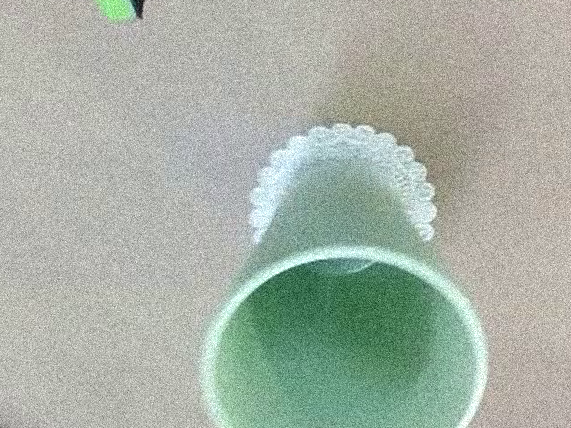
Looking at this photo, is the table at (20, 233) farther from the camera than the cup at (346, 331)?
yes
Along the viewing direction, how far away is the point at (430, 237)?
approx. 32.8 cm
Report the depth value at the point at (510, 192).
approx. 31.8 cm
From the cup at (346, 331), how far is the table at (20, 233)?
approx. 20.2 cm
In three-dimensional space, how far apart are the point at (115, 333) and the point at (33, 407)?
approx. 9.3 cm
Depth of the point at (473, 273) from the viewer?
approx. 33.4 cm
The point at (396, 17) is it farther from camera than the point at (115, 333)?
no
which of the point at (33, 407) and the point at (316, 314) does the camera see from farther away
the point at (33, 407)
